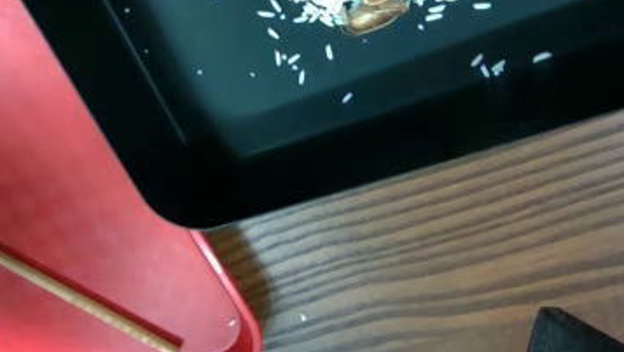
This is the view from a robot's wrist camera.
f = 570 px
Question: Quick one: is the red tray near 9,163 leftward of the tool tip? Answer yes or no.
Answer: Yes

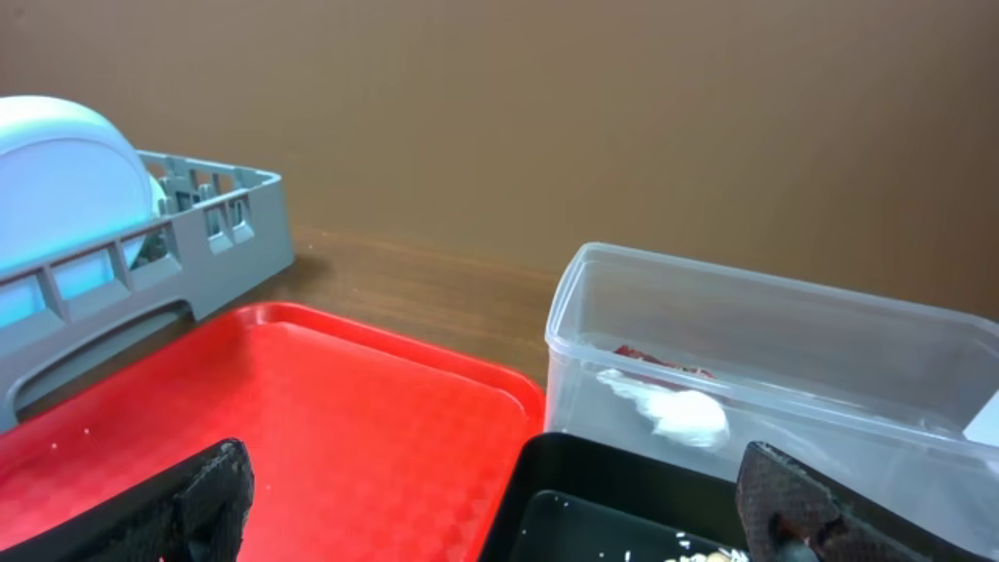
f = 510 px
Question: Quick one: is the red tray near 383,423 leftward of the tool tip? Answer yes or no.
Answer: Yes

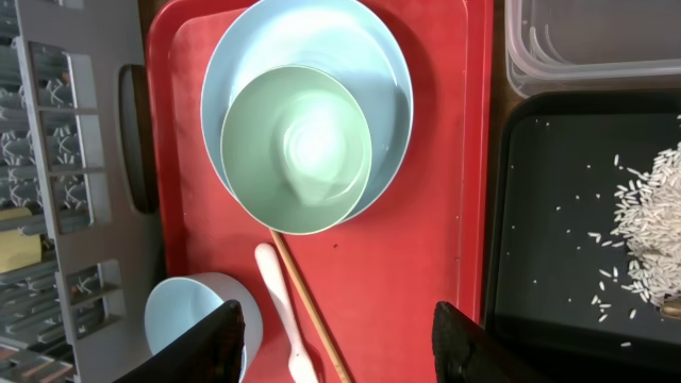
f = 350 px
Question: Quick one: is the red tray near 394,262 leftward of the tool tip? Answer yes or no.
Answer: No

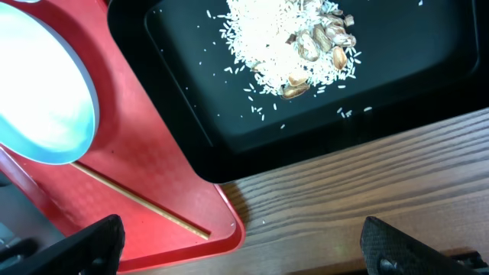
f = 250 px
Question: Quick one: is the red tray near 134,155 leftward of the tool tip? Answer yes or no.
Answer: Yes

